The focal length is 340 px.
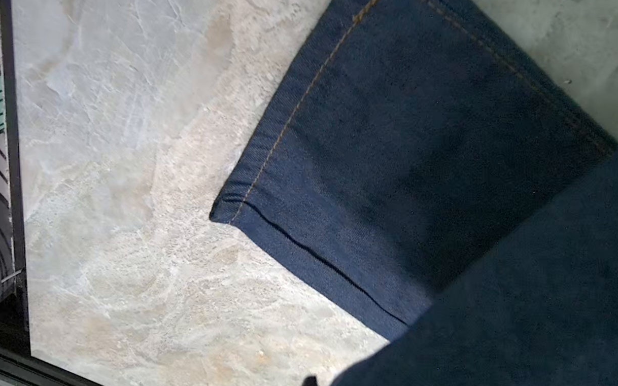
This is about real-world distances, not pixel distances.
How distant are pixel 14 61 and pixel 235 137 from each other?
12.6cm

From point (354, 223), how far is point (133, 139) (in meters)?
0.135

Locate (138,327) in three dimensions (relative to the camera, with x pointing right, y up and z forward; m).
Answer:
(-0.140, -0.104, 0.290)

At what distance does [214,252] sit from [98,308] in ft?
0.428

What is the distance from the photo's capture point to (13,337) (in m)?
0.356

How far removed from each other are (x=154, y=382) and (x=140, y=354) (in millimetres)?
38

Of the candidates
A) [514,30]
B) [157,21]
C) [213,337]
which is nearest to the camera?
[514,30]

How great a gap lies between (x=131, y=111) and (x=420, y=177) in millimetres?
160

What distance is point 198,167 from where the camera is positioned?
204 millimetres

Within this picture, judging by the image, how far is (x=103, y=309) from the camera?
286mm

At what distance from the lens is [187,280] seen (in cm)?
25.2

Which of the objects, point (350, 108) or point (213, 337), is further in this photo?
point (213, 337)

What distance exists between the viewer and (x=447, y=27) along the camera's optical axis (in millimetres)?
143

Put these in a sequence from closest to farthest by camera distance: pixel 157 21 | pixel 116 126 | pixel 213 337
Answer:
pixel 157 21, pixel 116 126, pixel 213 337

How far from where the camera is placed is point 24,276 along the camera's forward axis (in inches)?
11.33

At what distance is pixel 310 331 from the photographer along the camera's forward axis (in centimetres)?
25.3

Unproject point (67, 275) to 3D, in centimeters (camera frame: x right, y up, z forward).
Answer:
(-18.6, -6.0, 27.5)

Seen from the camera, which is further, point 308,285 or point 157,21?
point 308,285

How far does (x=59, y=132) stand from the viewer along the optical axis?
0.212m

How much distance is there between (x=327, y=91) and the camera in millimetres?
167

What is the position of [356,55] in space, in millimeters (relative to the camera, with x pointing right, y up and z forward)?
(22, 59, 156)

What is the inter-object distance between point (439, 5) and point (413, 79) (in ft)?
0.096
